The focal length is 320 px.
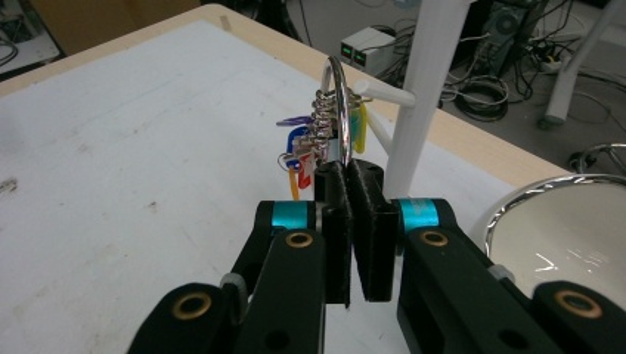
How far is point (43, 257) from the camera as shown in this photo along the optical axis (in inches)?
10.34

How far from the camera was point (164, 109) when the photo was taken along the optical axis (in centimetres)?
38.5

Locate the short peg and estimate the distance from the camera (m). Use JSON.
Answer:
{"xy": [381, 92], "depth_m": 0.140}

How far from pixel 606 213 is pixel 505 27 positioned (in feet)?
4.842

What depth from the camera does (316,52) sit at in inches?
19.02

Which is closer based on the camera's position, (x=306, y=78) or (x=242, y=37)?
(x=306, y=78)

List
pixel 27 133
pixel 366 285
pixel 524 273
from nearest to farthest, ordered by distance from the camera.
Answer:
pixel 366 285, pixel 524 273, pixel 27 133

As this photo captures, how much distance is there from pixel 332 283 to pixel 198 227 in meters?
0.221

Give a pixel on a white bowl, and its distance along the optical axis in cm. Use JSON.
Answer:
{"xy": [569, 227], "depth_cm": 19.2}

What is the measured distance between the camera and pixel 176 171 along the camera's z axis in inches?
12.60

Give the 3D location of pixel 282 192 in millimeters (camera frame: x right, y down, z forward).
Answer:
(-28, 15, 299)

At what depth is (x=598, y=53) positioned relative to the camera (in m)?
1.706

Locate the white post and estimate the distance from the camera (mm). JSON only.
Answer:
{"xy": [424, 95], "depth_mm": 165}

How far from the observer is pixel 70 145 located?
0.349m

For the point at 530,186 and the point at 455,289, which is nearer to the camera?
the point at 455,289

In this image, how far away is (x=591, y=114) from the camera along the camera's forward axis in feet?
4.566

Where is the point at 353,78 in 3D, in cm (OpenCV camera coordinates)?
(5.6, -13.3, 43.6)

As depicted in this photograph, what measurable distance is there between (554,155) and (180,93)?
4.576ft

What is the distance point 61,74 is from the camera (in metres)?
0.438

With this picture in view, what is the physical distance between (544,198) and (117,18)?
1874mm

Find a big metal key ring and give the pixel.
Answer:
(338,111)
